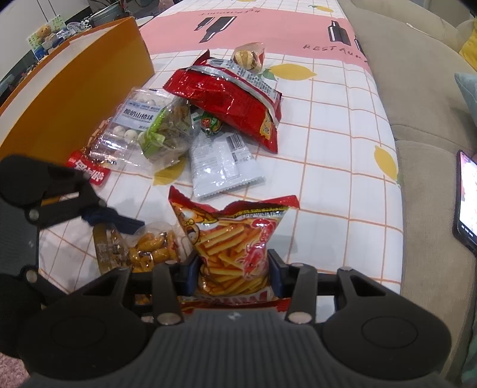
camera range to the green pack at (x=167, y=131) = 21.3 cm
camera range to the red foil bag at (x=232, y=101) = 21.0 cm
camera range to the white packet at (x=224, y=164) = 22.4 cm
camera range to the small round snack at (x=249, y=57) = 26.5 cm
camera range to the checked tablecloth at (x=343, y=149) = 21.7 cm
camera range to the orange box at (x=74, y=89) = 20.9 cm
